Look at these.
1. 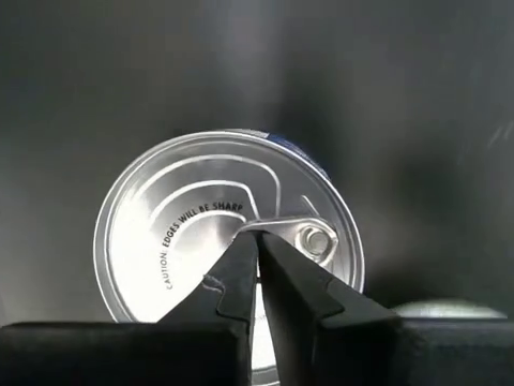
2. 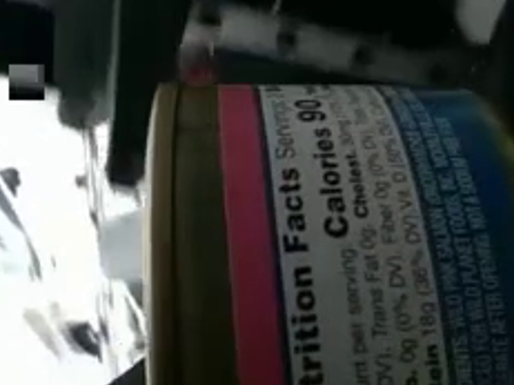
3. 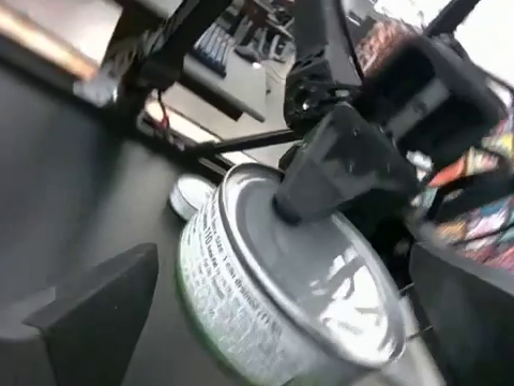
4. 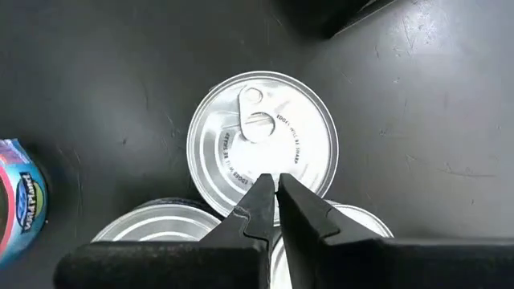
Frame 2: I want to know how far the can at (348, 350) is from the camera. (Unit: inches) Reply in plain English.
That's 2.8 in.
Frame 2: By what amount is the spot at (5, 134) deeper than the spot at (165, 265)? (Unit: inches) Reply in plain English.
149.8 in.
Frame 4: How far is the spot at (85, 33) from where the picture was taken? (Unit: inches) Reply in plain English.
Approximately 6.3 in.
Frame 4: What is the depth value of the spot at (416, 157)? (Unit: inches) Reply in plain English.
It's roughly 7.8 in from the lens.
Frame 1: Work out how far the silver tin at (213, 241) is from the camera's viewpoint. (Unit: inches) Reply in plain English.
4.5 in, roughly.
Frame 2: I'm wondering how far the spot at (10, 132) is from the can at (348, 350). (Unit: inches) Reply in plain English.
roughly 160.0 in
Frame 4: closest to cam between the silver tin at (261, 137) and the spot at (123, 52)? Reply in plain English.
It looks like the silver tin at (261, 137) is nearer.
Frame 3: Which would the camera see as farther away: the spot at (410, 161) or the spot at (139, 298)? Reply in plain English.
That's the spot at (410, 161).
